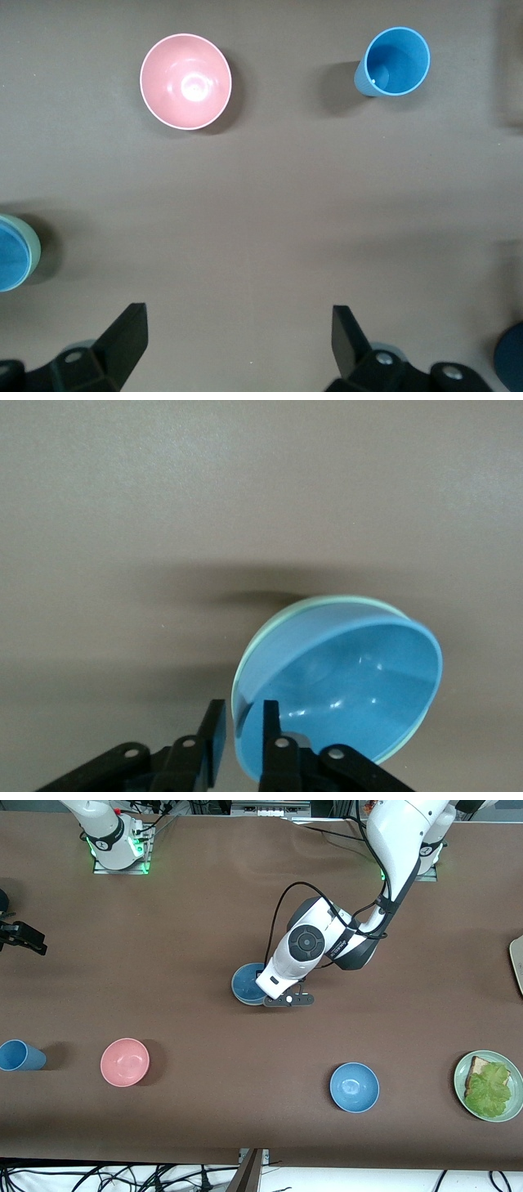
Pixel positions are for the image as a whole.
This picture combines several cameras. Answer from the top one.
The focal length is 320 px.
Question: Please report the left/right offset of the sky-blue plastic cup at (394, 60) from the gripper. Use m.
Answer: Right: 0.208 m.

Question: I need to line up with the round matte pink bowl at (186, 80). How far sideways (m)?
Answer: Left: 0.108 m.

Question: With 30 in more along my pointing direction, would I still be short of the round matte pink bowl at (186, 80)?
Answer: Nope.

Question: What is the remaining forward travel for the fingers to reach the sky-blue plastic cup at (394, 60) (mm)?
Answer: Approximately 325 mm.

